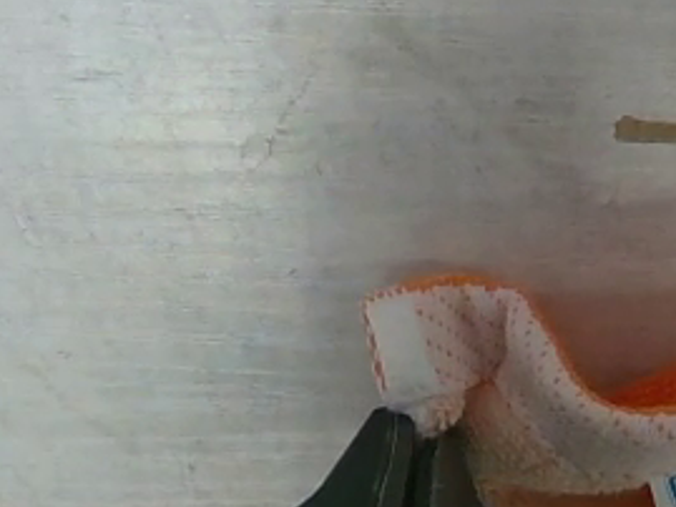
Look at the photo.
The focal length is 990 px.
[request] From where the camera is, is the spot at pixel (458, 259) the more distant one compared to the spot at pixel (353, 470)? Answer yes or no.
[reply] yes
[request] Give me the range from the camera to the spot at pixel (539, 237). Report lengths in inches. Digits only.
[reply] 5.5
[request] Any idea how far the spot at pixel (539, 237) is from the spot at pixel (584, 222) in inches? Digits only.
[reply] 0.3
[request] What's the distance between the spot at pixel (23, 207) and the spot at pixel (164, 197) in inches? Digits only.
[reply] 0.8
